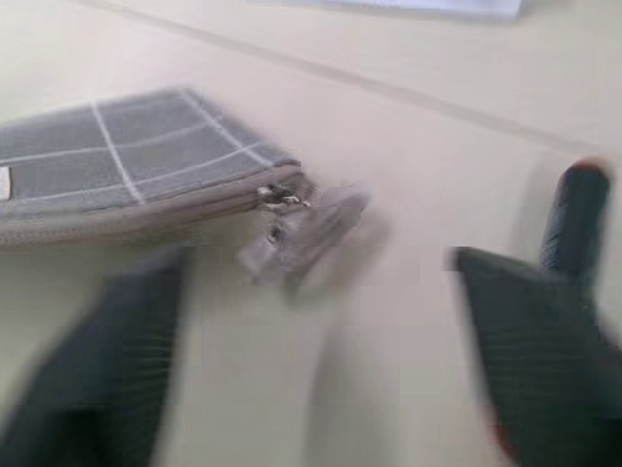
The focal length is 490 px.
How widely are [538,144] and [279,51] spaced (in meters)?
0.143

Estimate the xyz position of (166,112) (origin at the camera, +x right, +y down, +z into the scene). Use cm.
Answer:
(-6.5, -5.4, 21.5)

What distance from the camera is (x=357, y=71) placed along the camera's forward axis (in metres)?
0.264

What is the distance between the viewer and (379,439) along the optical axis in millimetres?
137

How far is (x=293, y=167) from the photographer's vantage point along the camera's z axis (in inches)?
6.39

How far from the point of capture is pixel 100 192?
0.145 metres

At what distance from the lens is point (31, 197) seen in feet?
0.466

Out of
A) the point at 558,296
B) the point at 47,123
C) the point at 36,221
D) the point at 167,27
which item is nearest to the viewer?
the point at 558,296

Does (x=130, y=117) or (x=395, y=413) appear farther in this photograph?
(x=130, y=117)

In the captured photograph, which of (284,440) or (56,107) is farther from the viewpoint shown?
(56,107)

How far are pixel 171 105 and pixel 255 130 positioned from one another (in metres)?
0.041

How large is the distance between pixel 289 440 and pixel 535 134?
179 mm

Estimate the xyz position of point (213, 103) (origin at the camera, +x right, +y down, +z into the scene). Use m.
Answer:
(-0.047, -0.063, 0.233)

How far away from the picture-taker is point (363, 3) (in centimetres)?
30.7

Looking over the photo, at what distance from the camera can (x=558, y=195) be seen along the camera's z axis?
0.650 ft

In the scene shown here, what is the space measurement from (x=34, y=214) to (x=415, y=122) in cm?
17.1

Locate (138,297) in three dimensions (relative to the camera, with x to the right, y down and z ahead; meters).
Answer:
(-0.027, 0.010, 0.075)

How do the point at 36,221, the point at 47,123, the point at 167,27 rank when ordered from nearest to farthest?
the point at 36,221 < the point at 47,123 < the point at 167,27

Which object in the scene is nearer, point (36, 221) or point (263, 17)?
point (36, 221)

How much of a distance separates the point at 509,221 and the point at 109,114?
0.573 ft

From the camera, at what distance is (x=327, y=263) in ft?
0.564

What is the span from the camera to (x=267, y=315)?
157mm

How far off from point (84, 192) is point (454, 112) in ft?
0.576
